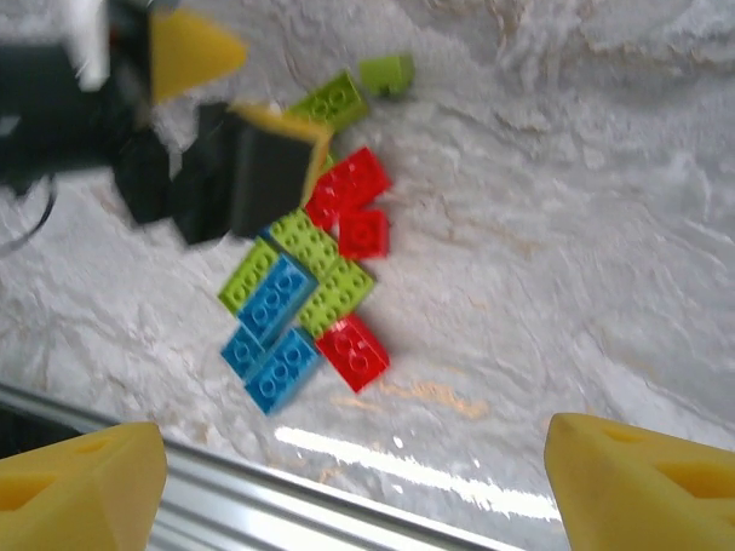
Which side of the lime brick seen at (x=257, y=263) is its far side from the gripper, left or right, as the camera sees it? Answer: Left.
Would taping a card over the right half of the image leave the lime brick seen at (x=257, y=263) mostly uncovered? Answer: Yes.
